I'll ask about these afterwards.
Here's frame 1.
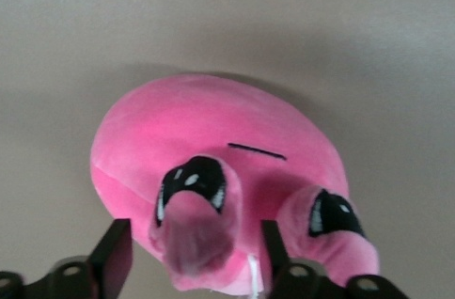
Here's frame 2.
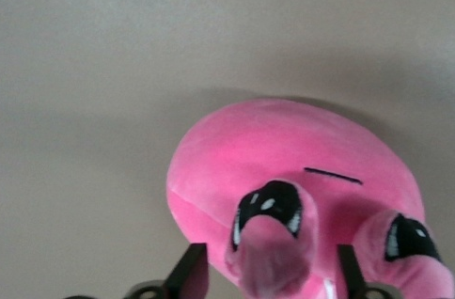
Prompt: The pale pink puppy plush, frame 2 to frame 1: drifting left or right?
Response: Left.

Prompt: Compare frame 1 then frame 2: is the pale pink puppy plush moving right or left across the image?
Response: Right.

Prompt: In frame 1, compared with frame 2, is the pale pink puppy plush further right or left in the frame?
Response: Left.

